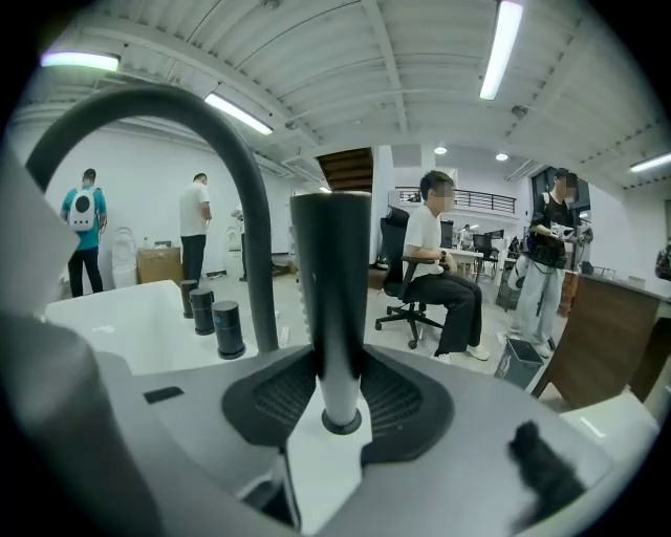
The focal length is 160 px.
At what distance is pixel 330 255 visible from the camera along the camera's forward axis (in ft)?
0.202

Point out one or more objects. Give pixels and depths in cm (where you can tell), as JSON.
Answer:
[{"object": "dark ring", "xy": [341, 423]}, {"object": "wand", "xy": [330, 284], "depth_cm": 6.5}]

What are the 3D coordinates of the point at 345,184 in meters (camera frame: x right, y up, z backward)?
(0.184, 2.211, -3.902)

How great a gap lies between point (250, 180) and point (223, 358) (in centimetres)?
25.5

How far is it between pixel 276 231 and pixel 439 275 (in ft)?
14.246

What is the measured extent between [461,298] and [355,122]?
311.7 cm

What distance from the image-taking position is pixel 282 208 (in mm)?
4420

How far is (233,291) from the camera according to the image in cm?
221.5

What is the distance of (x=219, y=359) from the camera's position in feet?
0.678

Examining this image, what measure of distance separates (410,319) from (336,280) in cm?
147.6

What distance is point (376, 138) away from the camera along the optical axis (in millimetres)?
2346

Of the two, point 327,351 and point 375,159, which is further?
point 375,159

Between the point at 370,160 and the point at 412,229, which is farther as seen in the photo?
the point at 370,160

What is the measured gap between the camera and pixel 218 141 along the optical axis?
8.1cm

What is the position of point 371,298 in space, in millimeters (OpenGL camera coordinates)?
(488, -452, -2282)

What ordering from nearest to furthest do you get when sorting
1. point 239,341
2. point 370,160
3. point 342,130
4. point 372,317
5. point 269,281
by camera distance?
point 269,281 < point 239,341 < point 372,317 < point 342,130 < point 370,160

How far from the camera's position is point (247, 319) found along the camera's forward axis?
1481 millimetres

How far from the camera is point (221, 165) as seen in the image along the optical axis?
8.553ft
